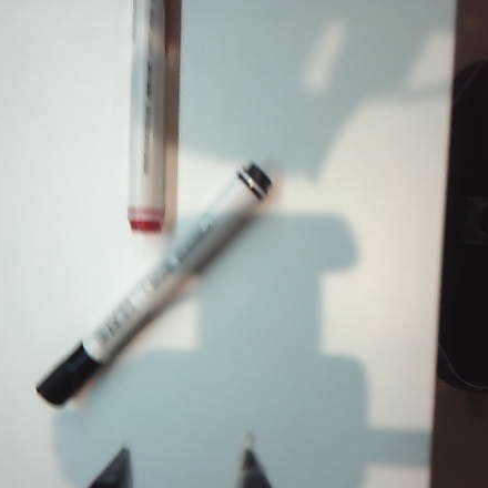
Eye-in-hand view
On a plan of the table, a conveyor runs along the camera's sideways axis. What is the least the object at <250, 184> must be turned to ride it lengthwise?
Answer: 46 degrees
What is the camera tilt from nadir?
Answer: 10 degrees
